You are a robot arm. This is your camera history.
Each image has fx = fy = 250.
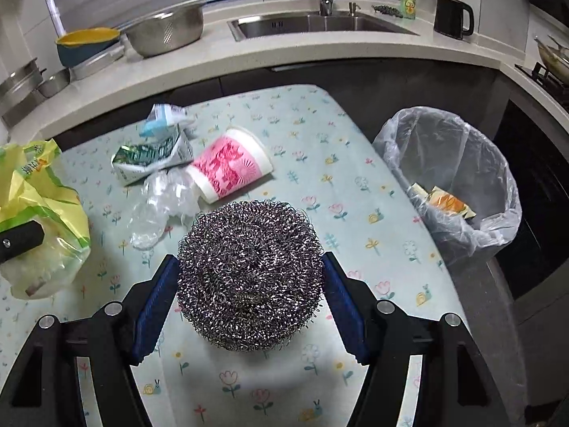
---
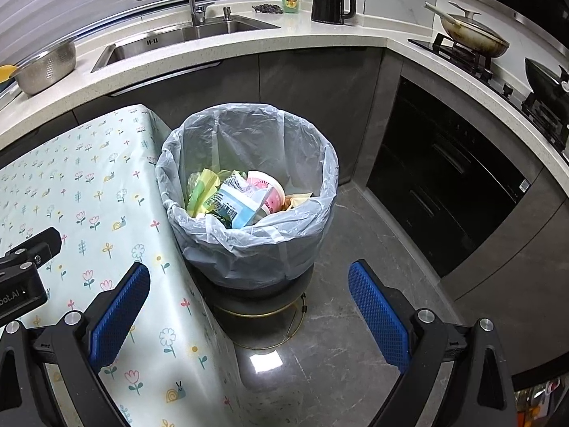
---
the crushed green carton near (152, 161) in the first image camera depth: 32.8 centimeters
